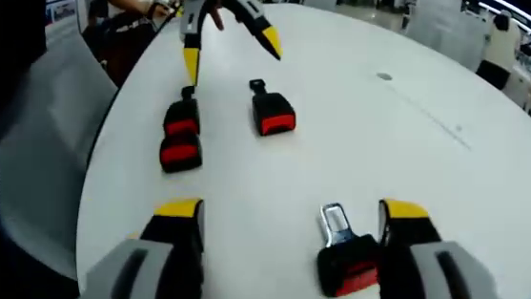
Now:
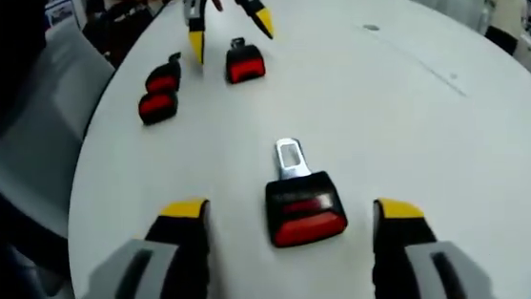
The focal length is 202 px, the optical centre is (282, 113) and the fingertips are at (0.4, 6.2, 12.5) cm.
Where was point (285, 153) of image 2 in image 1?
[330, 217]
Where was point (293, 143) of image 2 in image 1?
[337, 208]
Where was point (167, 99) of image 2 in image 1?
[192, 150]
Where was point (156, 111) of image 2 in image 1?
[181, 161]
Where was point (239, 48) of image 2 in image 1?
[262, 94]
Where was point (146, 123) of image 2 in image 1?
[166, 171]
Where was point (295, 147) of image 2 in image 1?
[338, 212]
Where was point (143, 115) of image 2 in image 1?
[164, 163]
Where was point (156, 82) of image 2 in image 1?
[176, 125]
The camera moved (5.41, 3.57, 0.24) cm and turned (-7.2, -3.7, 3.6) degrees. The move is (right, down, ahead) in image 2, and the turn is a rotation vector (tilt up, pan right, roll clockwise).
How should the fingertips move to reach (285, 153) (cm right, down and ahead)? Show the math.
In image 1: (330, 217)
Lens distortion: too large to triangulate
Depth ≈ 17.2 cm
Right of the camera = (x − centre x) × depth / focal length = (285 − 282) × 17.2 / 202 = 0.3 cm
Down from the camera = (y − centre y) × depth / focal length = (153 − 113) × 17.2 / 202 = 3.4 cm
From the fingertips = (right, down, depth) − fingertips = (0.3, 3.4, 17.2) − (0.4, 6.2, 12.5) = (-0.1, -2.8, 4.7) cm
Is that point where the fingertips would close? no
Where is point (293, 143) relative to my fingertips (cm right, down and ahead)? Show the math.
In image 1: (337, 208)
Lens distortion: too large to triangulate
Depth ≈ 17.8 cm
Right of the camera = (x − centre x) × depth / focal length = (293 − 282) × 17.8 / 202 = 1.0 cm
Down from the camera = (y − centre y) × depth / focal length = (143 − 113) × 17.8 / 202 = 2.6 cm
From the fingertips = (right, down, depth) − fingertips = (1.0, 2.6, 17.8) − (0.4, 6.2, 12.5) = (0.6, -3.6, 5.3) cm
Is that point where the fingertips would close? no
